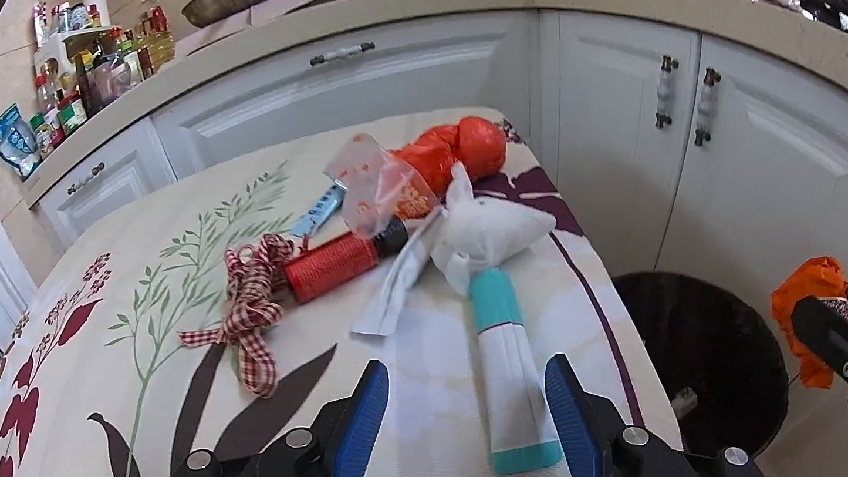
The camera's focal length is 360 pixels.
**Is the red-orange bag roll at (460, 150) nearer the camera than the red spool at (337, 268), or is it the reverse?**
The red spool

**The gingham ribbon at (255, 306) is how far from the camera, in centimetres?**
15.1 centimetres

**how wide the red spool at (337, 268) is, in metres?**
0.023 metres

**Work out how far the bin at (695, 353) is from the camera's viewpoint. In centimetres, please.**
41.1 centimetres

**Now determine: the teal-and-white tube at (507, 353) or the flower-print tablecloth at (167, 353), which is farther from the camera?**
The flower-print tablecloth

